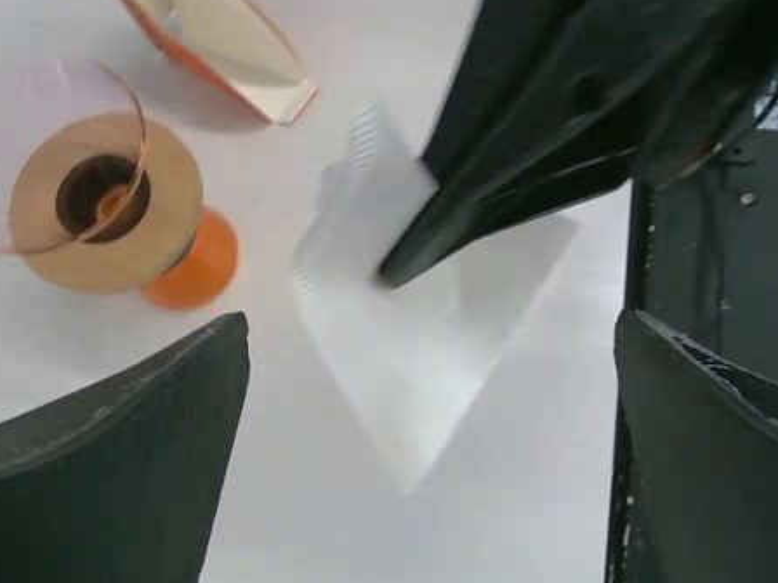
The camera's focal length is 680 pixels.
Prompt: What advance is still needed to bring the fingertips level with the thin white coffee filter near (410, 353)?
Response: About 0.019 m, forward only.

